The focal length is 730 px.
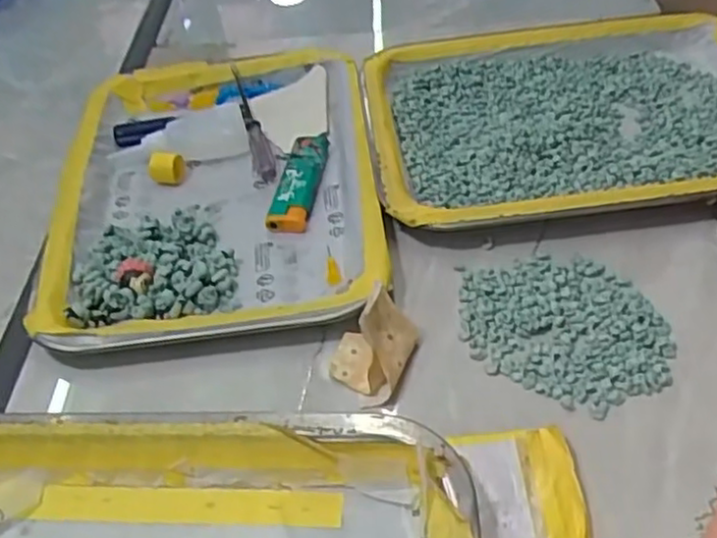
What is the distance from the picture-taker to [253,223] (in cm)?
44.0

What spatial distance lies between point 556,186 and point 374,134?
0.391ft

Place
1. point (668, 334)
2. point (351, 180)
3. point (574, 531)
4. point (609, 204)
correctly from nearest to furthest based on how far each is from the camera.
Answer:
point (574, 531) → point (668, 334) → point (609, 204) → point (351, 180)

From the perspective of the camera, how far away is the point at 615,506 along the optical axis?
0.965 feet

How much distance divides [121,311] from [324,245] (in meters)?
0.118

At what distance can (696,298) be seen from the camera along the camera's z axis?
0.368 metres

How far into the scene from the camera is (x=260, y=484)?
30.9 cm

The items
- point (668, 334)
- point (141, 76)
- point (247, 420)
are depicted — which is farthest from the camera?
point (141, 76)

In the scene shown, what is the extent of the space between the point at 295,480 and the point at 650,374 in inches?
6.69

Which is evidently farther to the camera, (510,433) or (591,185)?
(591,185)

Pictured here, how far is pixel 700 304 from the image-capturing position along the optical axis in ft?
1.197

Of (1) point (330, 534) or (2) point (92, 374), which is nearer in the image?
(1) point (330, 534)

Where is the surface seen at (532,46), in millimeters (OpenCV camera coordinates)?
(130, -165, 540)

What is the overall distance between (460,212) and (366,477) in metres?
0.163

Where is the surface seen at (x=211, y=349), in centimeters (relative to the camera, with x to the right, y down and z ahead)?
(-7.6, 4.2, 37.4)

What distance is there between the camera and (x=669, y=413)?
32.6 centimetres

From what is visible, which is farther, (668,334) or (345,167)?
(345,167)

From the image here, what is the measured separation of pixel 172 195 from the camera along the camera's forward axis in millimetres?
478

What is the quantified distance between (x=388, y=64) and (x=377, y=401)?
0.297m

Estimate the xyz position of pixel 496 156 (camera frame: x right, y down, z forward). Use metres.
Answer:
(0.084, -0.069, 0.443)

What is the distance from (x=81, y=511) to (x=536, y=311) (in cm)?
23.1

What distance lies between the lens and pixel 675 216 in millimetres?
407

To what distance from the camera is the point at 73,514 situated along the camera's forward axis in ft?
1.024
